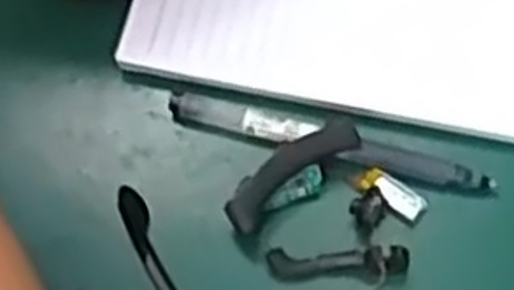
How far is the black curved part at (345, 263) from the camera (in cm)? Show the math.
Endpoints: (266, 264), (410, 262)
Real size ≈ 5.2 cm
Size in pixels = √((410 − 266)² + (264 − 262)²) = 144 px
Focal length ≈ 1080 px
Distance from the camera = focal length × real size / size in pixels = 1080 × 5.2 / 144 = 39.0 cm
